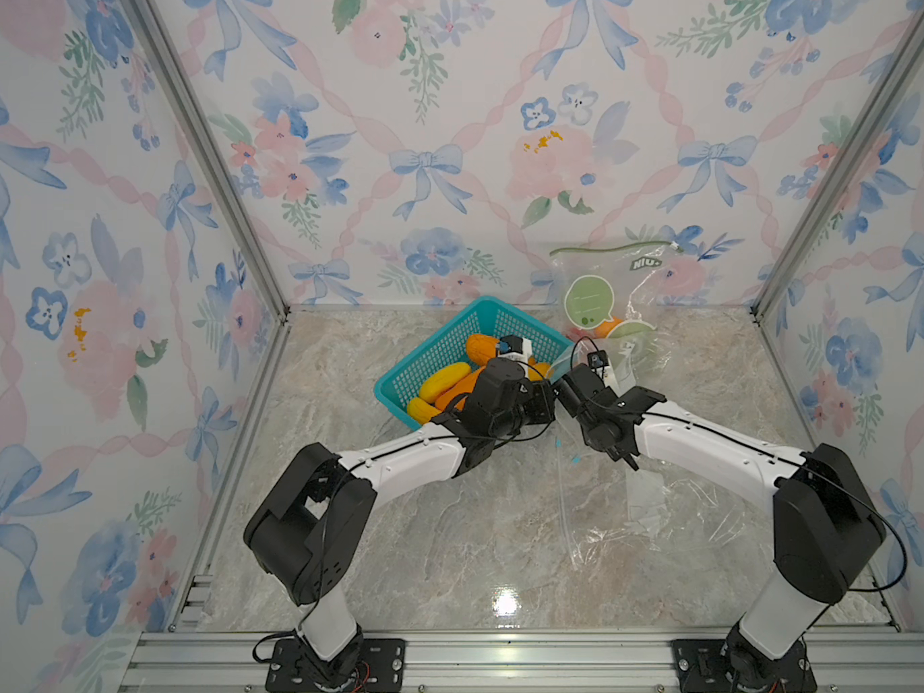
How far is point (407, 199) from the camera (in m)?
1.044
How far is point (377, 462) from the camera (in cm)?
53.6
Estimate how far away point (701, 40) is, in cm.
82.3
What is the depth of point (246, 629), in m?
0.792
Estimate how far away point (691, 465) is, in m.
0.580
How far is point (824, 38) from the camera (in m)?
0.810
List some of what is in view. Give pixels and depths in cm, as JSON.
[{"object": "aluminium front rail", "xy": [916, 668], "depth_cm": 80.9}]
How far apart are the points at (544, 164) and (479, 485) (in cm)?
63.1
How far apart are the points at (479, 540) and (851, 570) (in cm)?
55.6
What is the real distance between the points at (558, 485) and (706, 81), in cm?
75.7
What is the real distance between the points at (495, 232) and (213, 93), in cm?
57.0
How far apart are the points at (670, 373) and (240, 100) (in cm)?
94.6
